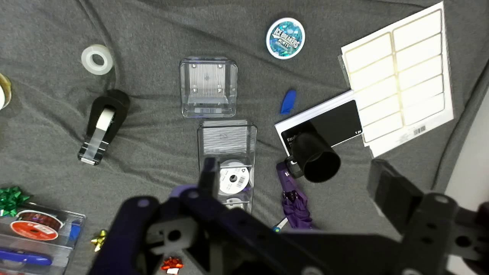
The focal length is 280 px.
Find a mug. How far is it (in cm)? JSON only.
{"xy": [314, 151], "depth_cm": 58.7}
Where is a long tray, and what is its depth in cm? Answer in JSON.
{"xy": [225, 141], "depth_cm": 67.1}
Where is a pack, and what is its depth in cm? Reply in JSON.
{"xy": [335, 118], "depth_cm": 68.1}
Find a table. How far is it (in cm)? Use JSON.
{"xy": [160, 34], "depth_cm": 53.8}
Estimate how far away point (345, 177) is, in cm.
79.3
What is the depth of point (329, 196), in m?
0.823
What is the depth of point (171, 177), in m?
0.707
